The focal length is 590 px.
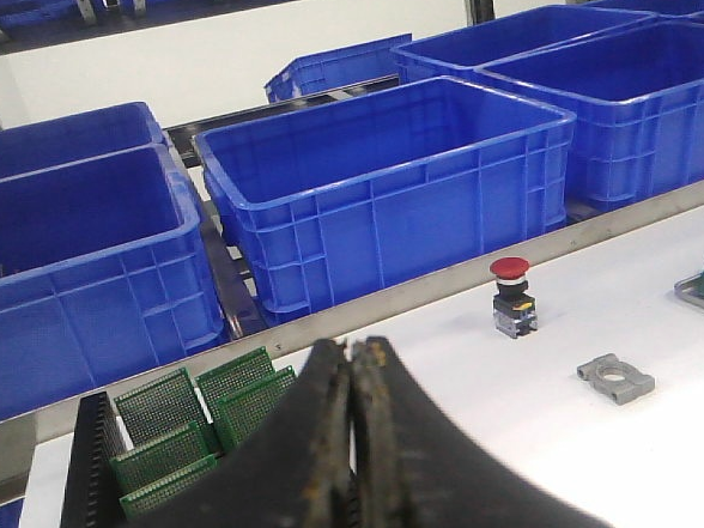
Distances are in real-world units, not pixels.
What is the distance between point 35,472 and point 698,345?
62.6 cm

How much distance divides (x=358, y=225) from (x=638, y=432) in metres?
0.335

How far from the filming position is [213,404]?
18.48 inches

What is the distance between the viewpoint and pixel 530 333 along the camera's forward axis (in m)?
0.617

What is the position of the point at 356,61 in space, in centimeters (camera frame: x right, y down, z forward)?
(1.4, -65.5, 188.2)

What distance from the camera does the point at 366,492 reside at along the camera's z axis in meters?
0.095

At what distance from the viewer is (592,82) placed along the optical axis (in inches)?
42.19

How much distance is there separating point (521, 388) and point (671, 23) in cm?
87.5

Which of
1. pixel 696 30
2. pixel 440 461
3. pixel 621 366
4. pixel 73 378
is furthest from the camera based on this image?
pixel 696 30

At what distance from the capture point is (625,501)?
40.7 cm

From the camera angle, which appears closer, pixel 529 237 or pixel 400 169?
pixel 400 169

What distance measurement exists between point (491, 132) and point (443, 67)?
0.786 ft

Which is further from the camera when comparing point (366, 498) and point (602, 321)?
point (602, 321)

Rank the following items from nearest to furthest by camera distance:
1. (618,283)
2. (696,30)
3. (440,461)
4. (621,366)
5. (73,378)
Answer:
(440,461) → (621,366) → (73,378) → (618,283) → (696,30)

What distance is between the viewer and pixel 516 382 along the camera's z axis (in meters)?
0.547

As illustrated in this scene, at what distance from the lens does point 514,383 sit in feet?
1.792

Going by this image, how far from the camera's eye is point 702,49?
1024 mm

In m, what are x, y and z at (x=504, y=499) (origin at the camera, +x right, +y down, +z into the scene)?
(0.017, 0.026, 0.065)

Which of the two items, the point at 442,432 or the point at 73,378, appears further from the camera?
the point at 73,378

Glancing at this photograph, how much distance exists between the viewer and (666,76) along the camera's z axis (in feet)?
3.615

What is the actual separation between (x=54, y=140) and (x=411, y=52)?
0.735 metres

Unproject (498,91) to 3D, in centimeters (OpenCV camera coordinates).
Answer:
(21.1, -24.8, 84.0)

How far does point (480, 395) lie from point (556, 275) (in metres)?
0.250
